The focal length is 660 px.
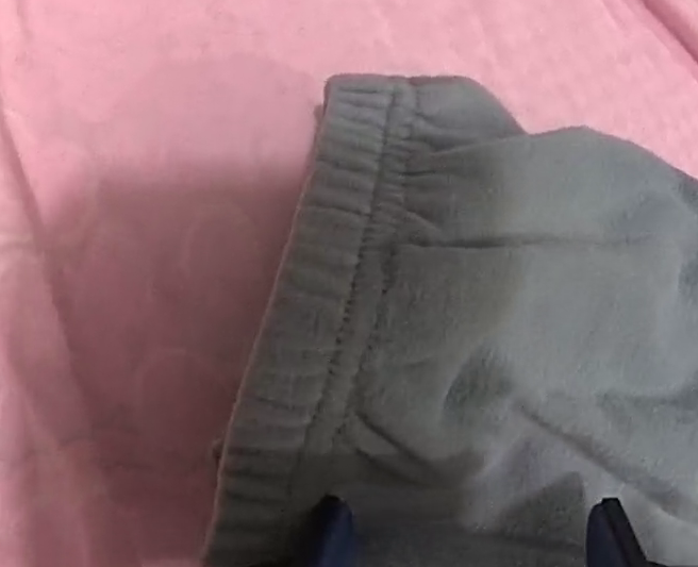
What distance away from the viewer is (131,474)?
123mm

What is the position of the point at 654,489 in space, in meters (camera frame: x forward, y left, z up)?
(0.134, -0.070, -0.048)

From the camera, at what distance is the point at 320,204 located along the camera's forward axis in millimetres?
121

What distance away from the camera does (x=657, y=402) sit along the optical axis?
13.9 cm

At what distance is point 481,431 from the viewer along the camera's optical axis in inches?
4.75

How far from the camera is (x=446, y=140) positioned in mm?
128

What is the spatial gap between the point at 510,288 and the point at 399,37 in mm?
91

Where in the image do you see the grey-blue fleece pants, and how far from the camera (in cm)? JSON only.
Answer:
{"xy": [572, 353], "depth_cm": 13.0}

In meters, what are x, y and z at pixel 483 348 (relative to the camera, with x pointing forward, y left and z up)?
(0.121, -0.025, -0.012)

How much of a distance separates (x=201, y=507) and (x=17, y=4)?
13.9cm

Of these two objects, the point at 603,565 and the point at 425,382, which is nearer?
the point at 603,565

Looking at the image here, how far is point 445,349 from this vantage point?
119 mm

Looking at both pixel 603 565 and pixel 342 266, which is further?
pixel 342 266

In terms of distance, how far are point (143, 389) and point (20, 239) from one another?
0.041 meters

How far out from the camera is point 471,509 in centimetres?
12.1

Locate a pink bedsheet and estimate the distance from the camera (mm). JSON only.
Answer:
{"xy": [40, 311], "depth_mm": 124}

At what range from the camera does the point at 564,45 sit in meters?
0.192

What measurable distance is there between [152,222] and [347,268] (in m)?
0.053

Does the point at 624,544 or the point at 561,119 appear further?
the point at 561,119
